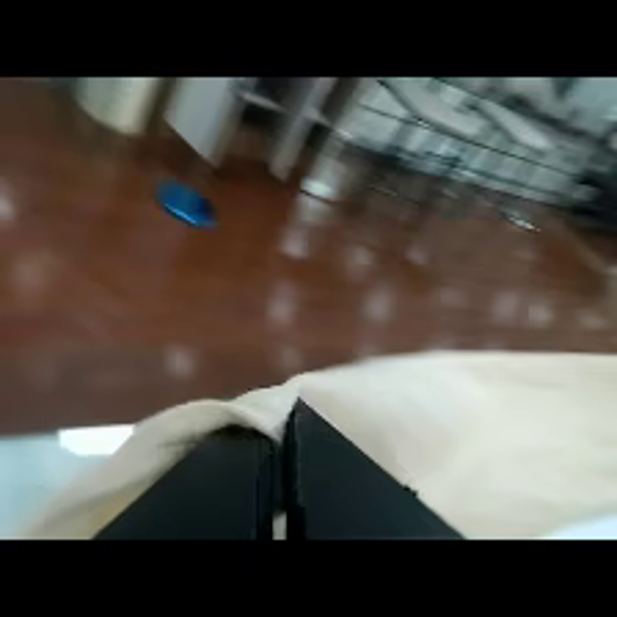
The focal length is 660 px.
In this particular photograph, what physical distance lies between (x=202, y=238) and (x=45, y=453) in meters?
1.389

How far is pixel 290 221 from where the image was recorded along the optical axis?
2493 mm

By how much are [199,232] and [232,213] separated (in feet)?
0.760

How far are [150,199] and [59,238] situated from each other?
426mm

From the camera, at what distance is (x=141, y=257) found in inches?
73.92

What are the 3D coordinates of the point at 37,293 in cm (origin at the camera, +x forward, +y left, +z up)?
(157.0, 59.3, 6.2)

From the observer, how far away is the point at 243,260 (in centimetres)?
214.5

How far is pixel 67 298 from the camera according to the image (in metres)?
1.608

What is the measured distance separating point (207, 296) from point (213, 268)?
147 millimetres

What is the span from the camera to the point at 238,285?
2.032m

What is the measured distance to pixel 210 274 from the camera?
199.4 centimetres

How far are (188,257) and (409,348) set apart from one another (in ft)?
2.644

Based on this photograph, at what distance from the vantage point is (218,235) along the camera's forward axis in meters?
2.169

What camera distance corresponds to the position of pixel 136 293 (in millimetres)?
1756

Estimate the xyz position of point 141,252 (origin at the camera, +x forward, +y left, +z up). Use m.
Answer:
(1.897, 0.416, 0.193)

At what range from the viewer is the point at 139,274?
1819mm

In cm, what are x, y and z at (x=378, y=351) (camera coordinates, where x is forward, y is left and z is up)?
(214.0, -29.6, -10.3)
